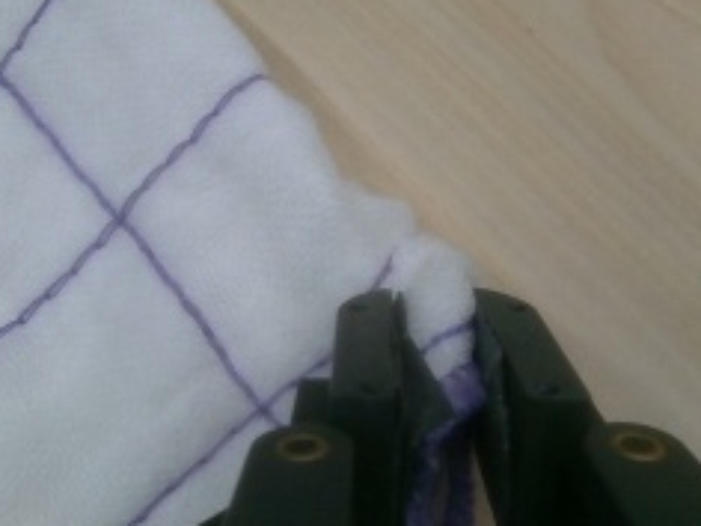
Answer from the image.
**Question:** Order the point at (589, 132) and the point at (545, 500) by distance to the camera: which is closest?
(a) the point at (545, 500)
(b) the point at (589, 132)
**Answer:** (a)

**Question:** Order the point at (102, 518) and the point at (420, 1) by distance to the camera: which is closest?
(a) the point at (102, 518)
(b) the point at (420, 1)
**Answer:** (a)

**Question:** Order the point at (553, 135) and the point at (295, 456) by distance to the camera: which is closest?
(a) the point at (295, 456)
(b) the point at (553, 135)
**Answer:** (a)

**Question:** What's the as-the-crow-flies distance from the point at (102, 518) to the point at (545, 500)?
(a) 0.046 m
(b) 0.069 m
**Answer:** (b)

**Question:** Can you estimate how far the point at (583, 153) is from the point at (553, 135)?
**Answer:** 0.007 m

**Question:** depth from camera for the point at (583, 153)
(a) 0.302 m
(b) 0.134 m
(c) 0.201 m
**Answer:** (b)

